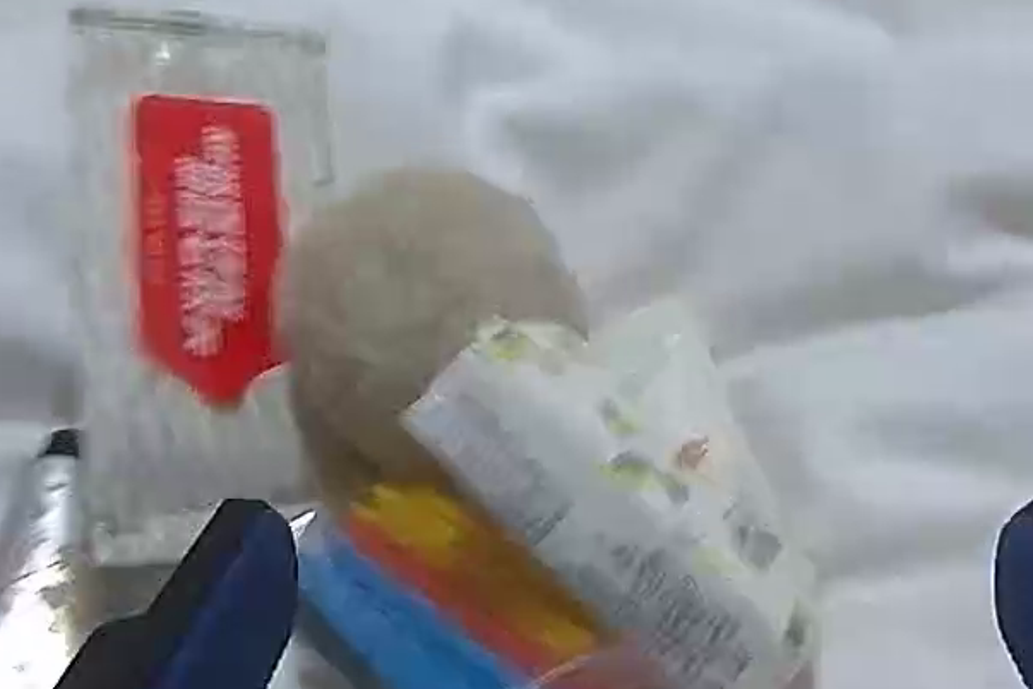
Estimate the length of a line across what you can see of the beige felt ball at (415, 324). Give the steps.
Physical size ~ 6.6 cm
Edges: (282, 355), (576, 287)
Apparent size = sqrt((576 - 282)**2 + (355 - 287)**2) = 302 px
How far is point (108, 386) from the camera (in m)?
0.213
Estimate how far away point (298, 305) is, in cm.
21.7
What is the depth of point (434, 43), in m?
0.289
